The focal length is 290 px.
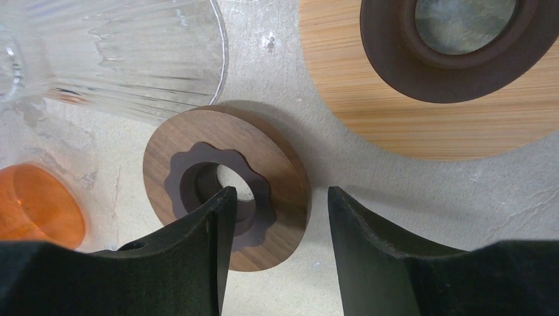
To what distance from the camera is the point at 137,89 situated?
17.7cm

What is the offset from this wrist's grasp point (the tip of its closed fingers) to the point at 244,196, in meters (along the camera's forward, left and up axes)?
(0.034, 0.024, -0.006)

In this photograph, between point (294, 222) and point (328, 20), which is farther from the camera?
point (294, 222)

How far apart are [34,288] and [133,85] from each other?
0.17 metres

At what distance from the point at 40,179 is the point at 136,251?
230 mm

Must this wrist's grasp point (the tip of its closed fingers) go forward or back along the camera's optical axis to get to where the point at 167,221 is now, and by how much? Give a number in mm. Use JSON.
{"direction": "forward", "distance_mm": 27}

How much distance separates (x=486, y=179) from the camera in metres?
0.13

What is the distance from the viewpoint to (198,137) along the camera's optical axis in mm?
144

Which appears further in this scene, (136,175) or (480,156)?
(136,175)

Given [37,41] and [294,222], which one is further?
[37,41]

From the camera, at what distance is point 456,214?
0.14 metres

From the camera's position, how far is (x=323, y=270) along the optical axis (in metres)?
0.19

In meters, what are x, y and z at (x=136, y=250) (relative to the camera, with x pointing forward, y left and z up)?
(0.067, 0.035, -0.021)

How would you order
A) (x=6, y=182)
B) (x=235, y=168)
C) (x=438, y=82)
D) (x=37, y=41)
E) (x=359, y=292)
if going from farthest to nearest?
(x=6, y=182) → (x=37, y=41) → (x=235, y=168) → (x=438, y=82) → (x=359, y=292)

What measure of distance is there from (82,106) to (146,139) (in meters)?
0.06

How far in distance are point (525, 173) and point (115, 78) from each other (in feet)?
0.76

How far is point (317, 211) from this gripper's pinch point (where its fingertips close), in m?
0.03

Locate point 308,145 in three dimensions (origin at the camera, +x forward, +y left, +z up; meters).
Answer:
(0.156, -0.013, 0.010)

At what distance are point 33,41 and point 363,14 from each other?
0.21 m

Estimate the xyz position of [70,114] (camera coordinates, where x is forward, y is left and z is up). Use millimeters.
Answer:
(205, 155, 35)

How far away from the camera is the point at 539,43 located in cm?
9.9

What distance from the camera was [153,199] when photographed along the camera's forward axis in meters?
0.17

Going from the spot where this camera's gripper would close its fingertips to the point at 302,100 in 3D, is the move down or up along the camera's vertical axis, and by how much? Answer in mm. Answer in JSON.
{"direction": "up", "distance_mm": 47}

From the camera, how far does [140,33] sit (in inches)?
6.36

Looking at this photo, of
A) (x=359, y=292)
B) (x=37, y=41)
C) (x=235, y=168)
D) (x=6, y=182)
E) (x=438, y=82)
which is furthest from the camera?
(x=6, y=182)

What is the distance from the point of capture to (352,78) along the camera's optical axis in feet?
0.41

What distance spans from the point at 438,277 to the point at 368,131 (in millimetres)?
91
